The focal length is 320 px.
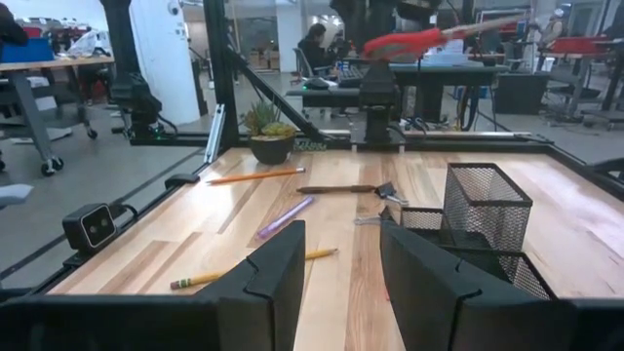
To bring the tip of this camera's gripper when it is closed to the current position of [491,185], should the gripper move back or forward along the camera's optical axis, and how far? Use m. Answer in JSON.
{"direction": "forward", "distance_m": 0.231}

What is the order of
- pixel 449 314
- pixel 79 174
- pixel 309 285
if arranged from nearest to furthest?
pixel 449 314 < pixel 309 285 < pixel 79 174

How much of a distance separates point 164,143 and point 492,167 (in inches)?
30.33

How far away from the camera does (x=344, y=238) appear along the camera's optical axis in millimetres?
417

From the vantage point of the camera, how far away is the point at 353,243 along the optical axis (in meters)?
0.407

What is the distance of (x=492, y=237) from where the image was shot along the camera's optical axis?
29.9cm

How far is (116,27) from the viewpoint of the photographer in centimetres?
70.0

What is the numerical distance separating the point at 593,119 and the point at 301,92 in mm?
4369

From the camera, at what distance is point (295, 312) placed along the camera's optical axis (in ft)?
0.285

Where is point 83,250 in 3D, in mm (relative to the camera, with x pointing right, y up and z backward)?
(-284, -89, -388)

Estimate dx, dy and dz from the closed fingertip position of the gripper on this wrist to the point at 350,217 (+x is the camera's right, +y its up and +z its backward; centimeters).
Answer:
(4.3, -4.0, -35.5)

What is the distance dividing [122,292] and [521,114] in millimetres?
5363

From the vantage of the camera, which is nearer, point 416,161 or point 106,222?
point 106,222

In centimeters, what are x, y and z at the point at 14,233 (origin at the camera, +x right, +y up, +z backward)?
(-199.0, -36.9, -208.6)

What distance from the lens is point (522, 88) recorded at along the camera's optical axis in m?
4.429

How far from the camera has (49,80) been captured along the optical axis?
11.871 ft

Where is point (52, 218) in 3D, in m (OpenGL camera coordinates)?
(-1.878, -0.294, -2.252)

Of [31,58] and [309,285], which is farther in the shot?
[31,58]

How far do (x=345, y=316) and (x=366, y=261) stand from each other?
0.282 ft

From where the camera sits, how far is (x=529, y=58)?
14.076ft

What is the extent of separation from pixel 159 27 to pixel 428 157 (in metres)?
3.223

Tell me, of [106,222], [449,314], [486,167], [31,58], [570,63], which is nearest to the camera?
[449,314]

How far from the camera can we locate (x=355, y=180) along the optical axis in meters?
0.587

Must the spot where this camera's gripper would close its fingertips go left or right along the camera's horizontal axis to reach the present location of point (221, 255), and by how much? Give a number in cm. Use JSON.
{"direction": "left", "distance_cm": 12.3}

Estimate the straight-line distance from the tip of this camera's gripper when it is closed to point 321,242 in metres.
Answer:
0.309

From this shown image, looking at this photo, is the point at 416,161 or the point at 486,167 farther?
the point at 416,161

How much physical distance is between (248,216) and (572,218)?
46.4 cm
